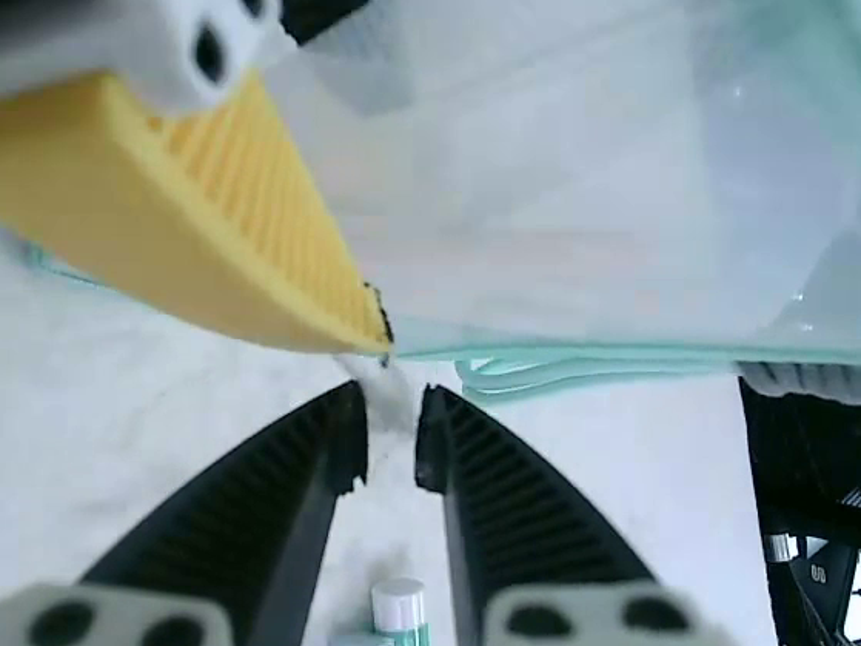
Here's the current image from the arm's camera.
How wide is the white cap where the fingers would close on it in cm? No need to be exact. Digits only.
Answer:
2
